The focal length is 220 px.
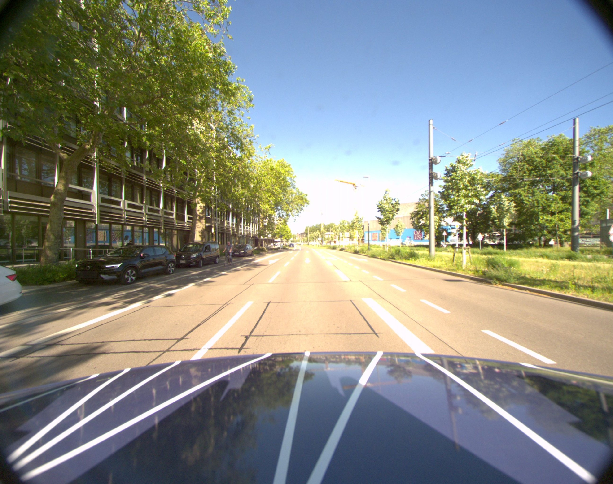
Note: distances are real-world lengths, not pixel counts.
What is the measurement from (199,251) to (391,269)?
13049 millimetres

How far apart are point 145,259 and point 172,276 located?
2150 millimetres

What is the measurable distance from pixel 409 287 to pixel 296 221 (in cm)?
3487

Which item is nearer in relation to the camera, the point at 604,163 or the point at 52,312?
the point at 52,312

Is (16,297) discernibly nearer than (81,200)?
Yes

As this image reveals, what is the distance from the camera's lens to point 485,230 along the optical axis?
4164 centimetres

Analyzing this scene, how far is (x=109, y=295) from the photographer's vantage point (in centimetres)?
781

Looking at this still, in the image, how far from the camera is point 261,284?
347 inches

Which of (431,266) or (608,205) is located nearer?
(431,266)

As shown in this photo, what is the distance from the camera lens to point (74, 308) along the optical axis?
6204 mm

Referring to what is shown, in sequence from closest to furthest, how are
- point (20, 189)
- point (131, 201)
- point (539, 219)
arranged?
point (20, 189) < point (131, 201) < point (539, 219)

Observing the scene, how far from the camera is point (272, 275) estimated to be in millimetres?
11132

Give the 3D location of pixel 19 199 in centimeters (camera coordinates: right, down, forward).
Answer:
(-1605, -250, 1198)

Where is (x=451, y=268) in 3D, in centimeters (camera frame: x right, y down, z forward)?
(705, 118, 1058)

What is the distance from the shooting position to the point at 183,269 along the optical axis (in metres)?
14.4

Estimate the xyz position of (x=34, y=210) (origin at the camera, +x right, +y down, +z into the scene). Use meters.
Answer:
(-15.97, -1.99, 12.60)

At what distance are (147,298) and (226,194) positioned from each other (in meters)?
19.5

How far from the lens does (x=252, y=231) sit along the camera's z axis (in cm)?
5389

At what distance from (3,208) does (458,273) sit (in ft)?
75.0

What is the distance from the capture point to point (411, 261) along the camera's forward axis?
14.0 m

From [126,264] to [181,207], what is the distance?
83.4 ft

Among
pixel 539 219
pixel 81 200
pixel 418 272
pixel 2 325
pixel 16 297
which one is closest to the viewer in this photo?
pixel 2 325

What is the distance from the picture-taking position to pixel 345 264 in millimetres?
15804
